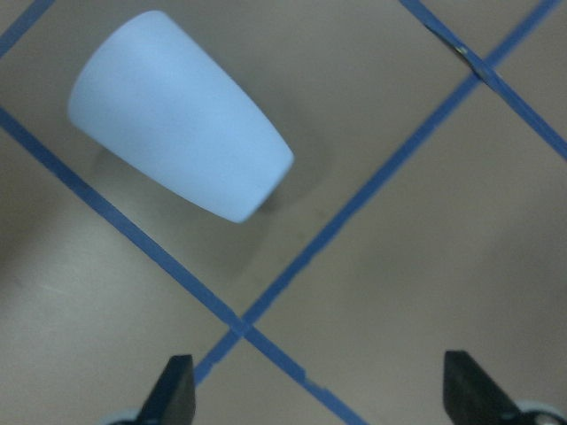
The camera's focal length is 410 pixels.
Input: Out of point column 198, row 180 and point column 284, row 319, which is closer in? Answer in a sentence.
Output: Point column 198, row 180 is closest.
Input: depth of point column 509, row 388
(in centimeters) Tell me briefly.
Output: About 28.9cm from the camera.
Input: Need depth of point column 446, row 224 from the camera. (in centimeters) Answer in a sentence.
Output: The depth is 28.2cm.
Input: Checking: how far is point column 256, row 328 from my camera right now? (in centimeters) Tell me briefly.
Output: 27.9cm from the camera.
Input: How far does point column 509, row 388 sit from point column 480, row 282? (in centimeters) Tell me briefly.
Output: 7.9cm
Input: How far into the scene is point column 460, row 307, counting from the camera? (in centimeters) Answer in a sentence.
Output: The depth is 28.5cm.
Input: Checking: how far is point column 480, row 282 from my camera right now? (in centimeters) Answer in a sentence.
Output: I'd say 28.5cm.
